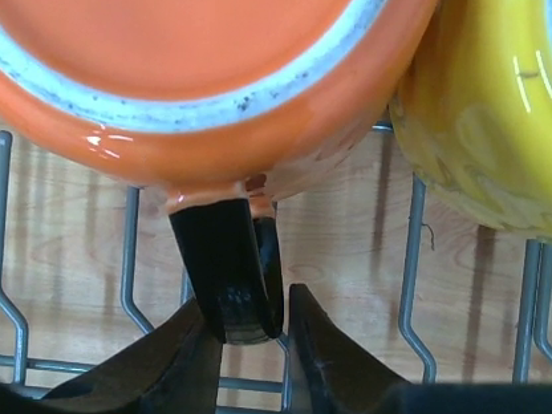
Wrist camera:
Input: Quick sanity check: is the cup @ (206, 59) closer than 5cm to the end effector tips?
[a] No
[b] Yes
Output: a
